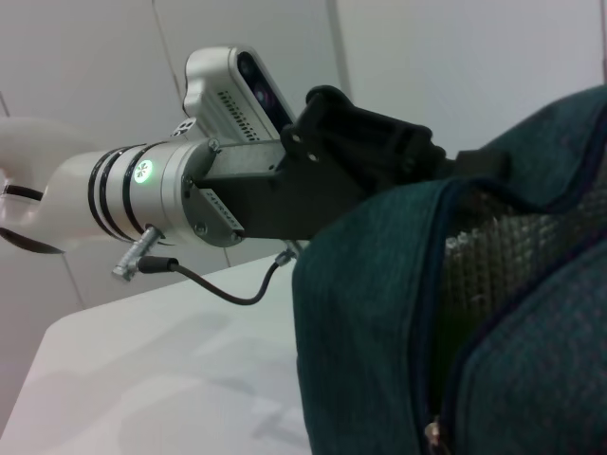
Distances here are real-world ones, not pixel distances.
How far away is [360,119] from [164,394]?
0.303 m

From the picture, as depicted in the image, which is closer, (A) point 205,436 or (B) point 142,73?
(A) point 205,436

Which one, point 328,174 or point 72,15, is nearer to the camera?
point 328,174

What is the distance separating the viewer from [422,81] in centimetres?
88.8

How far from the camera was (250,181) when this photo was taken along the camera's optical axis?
272 mm

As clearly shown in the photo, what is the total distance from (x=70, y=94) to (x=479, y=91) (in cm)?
79.0

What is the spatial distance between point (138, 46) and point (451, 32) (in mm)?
638

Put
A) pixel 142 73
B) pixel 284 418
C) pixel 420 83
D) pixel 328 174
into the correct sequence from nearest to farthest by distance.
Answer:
1. pixel 328 174
2. pixel 284 418
3. pixel 420 83
4. pixel 142 73

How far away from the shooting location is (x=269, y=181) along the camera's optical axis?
26.4 cm

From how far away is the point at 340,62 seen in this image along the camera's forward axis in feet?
3.962

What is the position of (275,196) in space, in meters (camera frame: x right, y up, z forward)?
(-0.016, 0.016, 0.272)

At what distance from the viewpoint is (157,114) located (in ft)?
3.828

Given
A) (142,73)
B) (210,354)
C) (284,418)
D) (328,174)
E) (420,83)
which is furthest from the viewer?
(142,73)

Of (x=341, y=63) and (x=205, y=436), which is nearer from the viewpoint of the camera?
(x=205, y=436)

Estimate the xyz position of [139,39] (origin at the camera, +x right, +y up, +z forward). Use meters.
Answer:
(-0.330, 0.370, 1.122)

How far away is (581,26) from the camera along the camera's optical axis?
55.0 centimetres

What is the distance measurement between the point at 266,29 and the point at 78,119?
41.5 cm

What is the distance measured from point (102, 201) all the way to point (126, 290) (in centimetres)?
103.2

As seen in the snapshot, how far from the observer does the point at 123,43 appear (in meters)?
1.119

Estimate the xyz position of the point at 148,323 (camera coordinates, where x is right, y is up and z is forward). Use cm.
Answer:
(-15.8, -9.2, 56.2)

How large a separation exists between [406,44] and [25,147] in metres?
0.658

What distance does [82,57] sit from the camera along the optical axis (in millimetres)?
1113

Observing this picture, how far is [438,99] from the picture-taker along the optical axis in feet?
2.800
